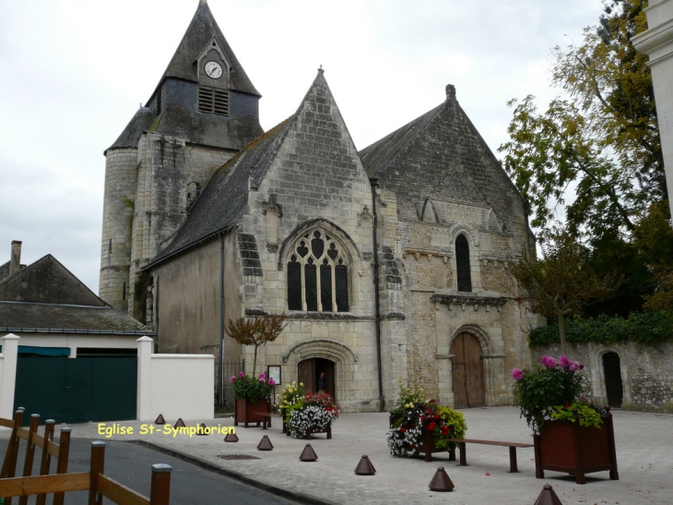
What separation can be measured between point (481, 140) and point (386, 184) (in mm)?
5521

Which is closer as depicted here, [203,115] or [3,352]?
[3,352]

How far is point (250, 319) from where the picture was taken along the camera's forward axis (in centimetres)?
1767

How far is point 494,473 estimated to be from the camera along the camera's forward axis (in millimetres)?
8594

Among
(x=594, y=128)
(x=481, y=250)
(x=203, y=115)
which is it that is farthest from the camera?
(x=203, y=115)

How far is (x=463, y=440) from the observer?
9242 mm

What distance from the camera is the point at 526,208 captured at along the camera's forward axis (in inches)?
1015

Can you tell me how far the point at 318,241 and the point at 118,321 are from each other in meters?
6.88

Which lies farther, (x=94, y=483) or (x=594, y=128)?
(x=594, y=128)

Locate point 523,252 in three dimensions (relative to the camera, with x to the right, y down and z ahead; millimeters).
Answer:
(6481, 0, 21953)

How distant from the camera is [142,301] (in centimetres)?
2617

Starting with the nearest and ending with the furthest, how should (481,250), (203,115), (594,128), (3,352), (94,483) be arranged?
1. (94,483)
2. (3,352)
3. (594,128)
4. (481,250)
5. (203,115)

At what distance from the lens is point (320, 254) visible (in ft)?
66.8

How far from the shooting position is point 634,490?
7094mm

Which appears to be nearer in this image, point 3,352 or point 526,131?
point 3,352

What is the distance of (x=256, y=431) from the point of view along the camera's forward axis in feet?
46.3

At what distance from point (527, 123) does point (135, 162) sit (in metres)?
17.3

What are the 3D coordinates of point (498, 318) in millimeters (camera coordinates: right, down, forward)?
(6029, 2439, 23562)

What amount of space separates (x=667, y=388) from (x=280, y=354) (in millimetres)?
11887

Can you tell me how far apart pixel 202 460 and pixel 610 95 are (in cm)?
1728

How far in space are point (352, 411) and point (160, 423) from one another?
6.37 meters

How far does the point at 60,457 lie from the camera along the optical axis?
385cm

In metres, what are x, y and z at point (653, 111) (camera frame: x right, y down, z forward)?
(9.52, -4.24, 19.00)
